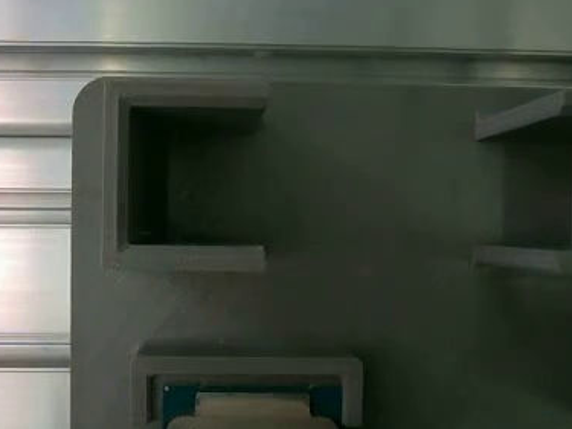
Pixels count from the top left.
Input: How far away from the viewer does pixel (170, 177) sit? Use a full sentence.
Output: Along the camera's viewing axis, pixel (170, 177) is 6.2in out.
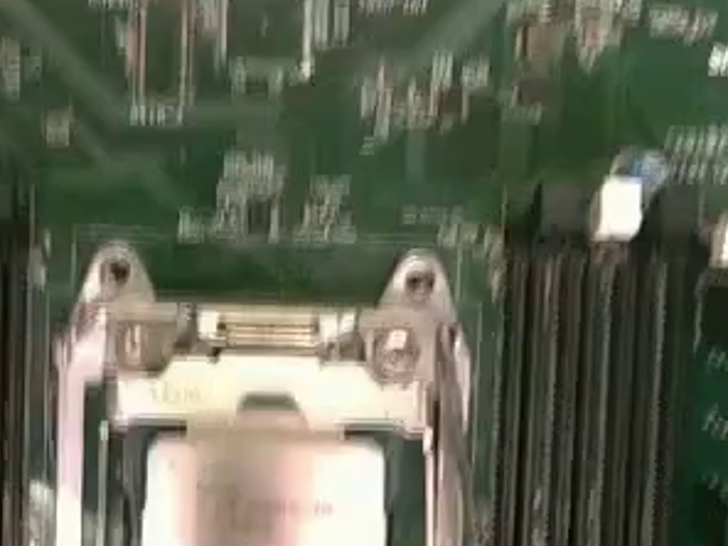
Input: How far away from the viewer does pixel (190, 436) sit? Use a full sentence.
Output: Along the camera's viewing axis, pixel (190, 436) is 6.9in out.
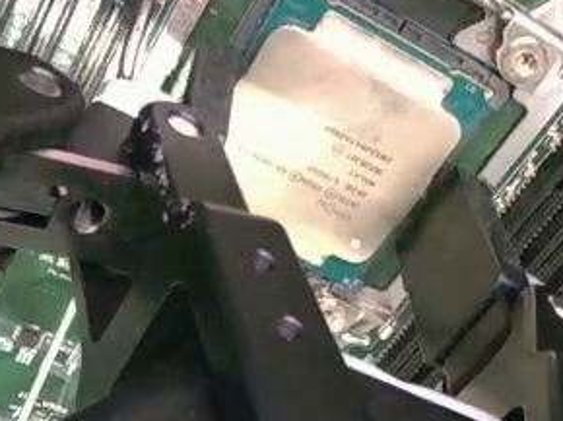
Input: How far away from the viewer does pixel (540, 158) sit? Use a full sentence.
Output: Along the camera's viewing axis, pixel (540, 158) is 6.4in out.
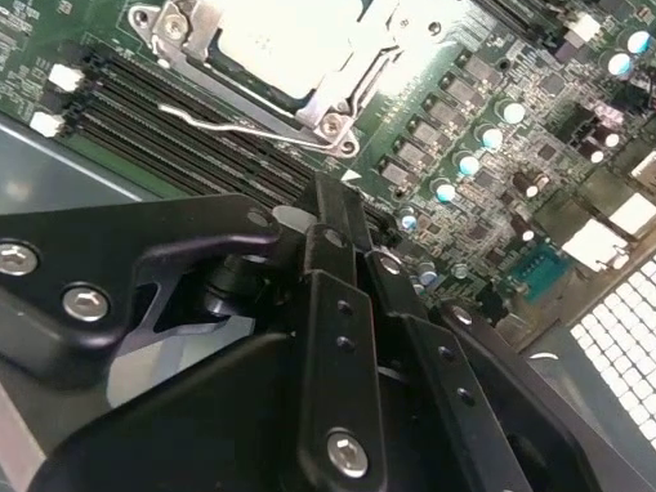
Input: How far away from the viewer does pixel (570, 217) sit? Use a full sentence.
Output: Along the camera's viewing axis, pixel (570, 217) is 8.7in out.
